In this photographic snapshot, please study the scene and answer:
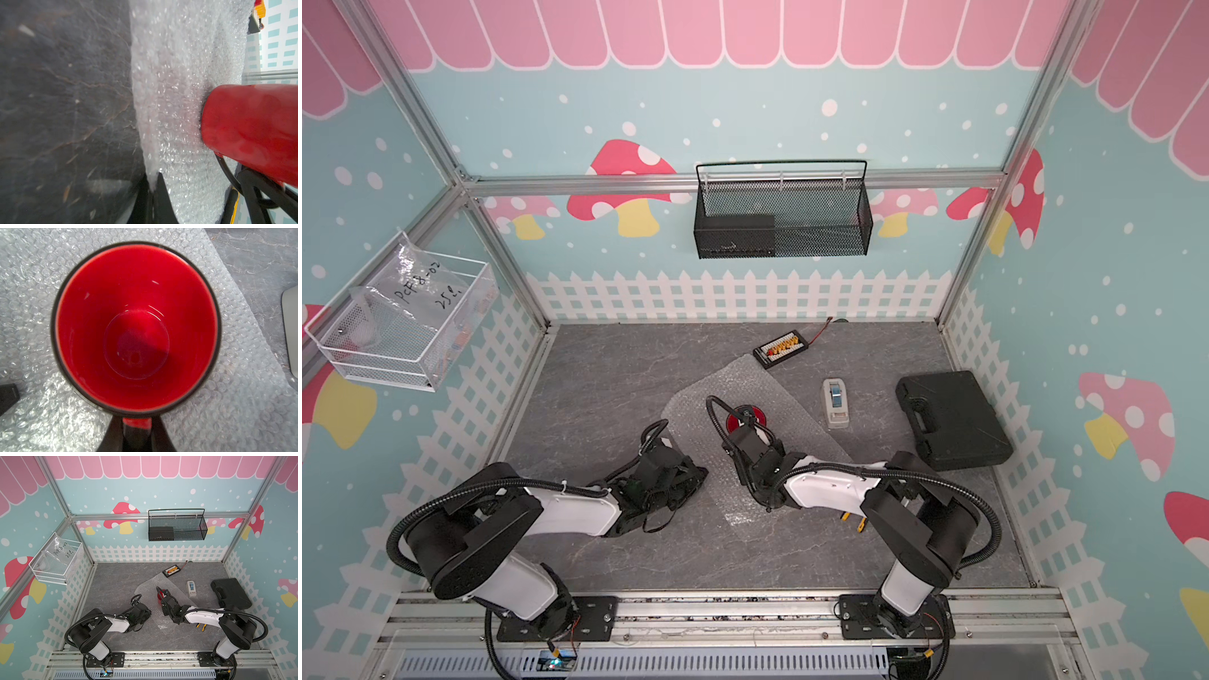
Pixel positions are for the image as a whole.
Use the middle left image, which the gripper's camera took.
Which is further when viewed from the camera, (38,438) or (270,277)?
(270,277)

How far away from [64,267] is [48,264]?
0.071 ft

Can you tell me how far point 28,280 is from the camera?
0.154 meters

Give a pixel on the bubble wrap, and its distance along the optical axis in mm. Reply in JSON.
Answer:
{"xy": [22, 299], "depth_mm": 147}

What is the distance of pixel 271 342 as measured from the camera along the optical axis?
0.188m

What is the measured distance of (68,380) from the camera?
0.058m

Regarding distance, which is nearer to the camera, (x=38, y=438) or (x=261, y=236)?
(x=38, y=438)

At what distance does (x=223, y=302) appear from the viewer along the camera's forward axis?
191 mm

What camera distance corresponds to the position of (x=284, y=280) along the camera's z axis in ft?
0.723

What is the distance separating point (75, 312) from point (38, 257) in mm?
162

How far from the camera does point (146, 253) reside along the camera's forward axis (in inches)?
3.03

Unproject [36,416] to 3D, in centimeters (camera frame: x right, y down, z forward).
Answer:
(-10.9, 6.9, 12.5)

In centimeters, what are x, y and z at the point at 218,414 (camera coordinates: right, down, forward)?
(7.4, 7.3, 15.5)

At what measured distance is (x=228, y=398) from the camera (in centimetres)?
16.0

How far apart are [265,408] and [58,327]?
21.4 centimetres

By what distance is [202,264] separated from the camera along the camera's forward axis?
203mm

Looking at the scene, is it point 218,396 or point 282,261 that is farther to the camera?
point 282,261

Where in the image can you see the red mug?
[136,329]
